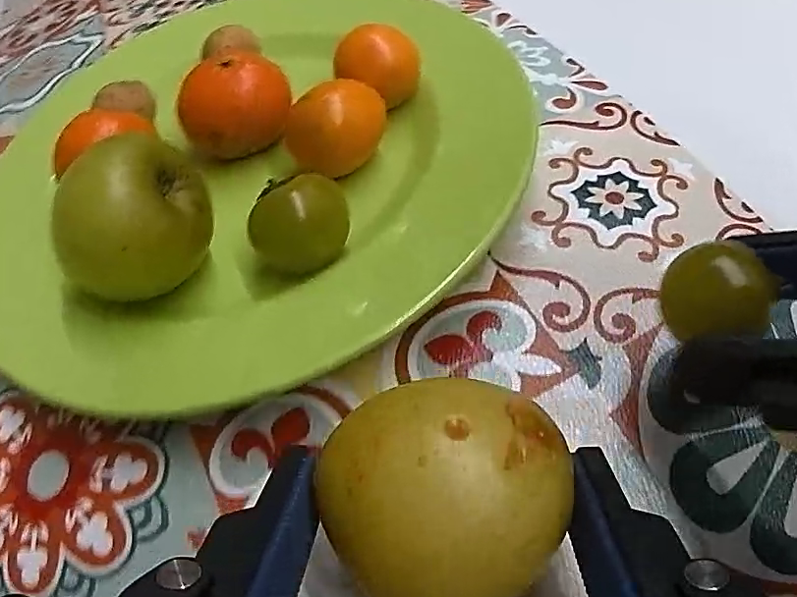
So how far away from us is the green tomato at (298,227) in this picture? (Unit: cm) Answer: 15.9
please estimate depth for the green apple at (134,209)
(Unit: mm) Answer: 142
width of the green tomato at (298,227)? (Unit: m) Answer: 0.029
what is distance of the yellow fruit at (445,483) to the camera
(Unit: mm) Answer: 95
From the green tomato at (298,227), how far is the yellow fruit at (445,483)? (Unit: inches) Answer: 3.6
